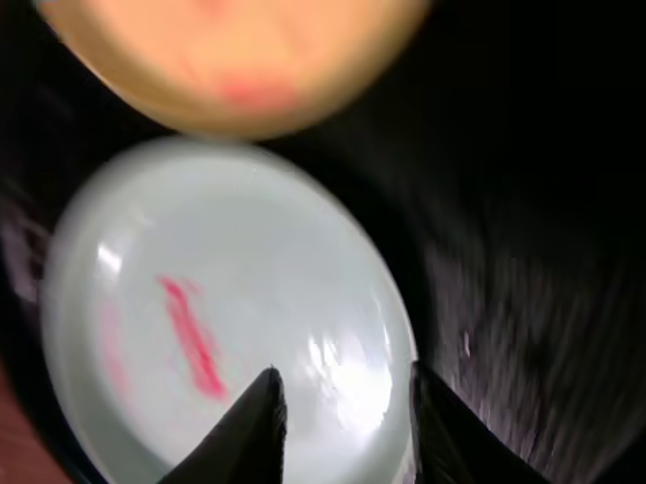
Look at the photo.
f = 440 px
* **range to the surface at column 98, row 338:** 0.240 m
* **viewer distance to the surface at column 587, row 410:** 0.163 m
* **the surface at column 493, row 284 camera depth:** 0.170 m
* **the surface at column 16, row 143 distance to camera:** 0.246 m
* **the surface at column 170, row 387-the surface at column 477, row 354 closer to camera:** the surface at column 477, row 354
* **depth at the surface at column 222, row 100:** 0.191 m
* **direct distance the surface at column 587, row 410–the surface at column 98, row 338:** 0.236 m
